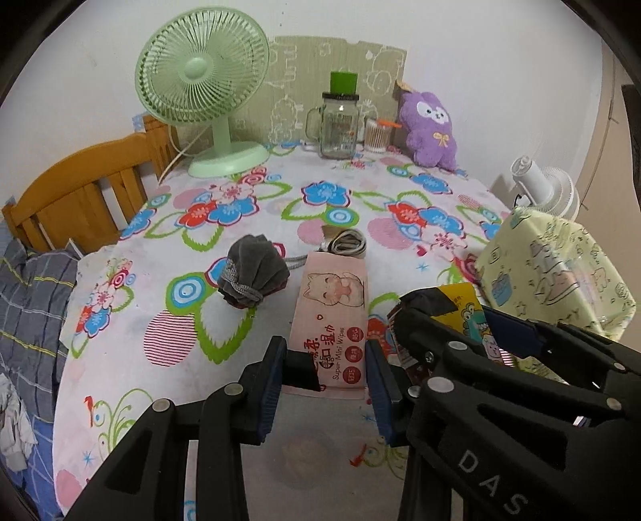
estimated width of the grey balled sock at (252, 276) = 2.4 in.
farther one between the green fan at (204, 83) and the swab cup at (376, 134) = The swab cup.
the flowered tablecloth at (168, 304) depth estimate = 8.1 in.
